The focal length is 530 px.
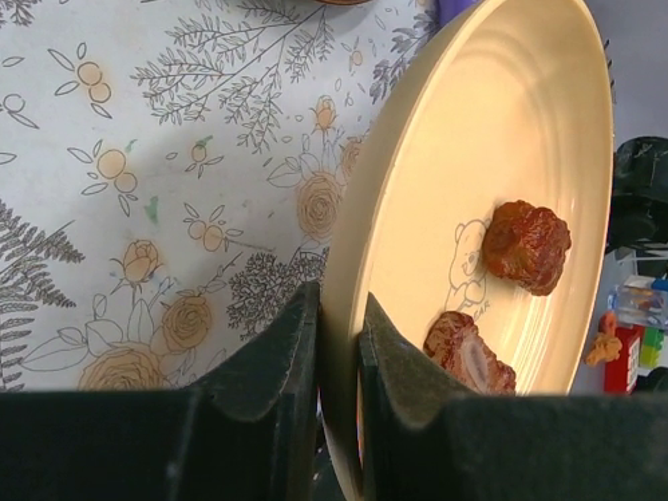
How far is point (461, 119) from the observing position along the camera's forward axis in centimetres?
17.5

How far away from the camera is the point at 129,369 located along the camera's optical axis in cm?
23.6

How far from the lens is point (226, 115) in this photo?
0.852 feet

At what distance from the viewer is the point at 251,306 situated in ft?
0.93

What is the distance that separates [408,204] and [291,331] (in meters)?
0.07

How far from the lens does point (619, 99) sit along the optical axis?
718 millimetres

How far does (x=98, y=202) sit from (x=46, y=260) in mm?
30

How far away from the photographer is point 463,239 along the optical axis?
19.3 cm

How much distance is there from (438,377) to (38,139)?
0.18m

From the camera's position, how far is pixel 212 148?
256 millimetres

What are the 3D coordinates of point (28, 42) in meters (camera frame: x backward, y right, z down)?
(-0.193, -0.113, -0.077)

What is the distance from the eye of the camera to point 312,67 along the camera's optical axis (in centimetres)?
29.9

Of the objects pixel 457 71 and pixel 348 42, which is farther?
pixel 348 42

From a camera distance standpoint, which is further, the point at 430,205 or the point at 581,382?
the point at 581,382

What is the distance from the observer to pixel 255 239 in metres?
0.28

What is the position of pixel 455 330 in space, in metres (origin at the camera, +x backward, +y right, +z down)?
(-0.183, 0.042, 0.028)

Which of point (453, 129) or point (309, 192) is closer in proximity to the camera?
point (453, 129)

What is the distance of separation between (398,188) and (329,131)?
6.67 inches

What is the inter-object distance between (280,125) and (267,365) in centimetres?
21.6

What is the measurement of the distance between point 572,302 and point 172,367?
0.20 m

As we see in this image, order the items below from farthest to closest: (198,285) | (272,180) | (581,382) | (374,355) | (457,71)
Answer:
(581,382) > (272,180) > (198,285) > (457,71) > (374,355)

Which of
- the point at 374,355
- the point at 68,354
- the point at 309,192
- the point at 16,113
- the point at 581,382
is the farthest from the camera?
the point at 581,382

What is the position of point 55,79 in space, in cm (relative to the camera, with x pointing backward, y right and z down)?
(-20.1, -10.7, -6.6)
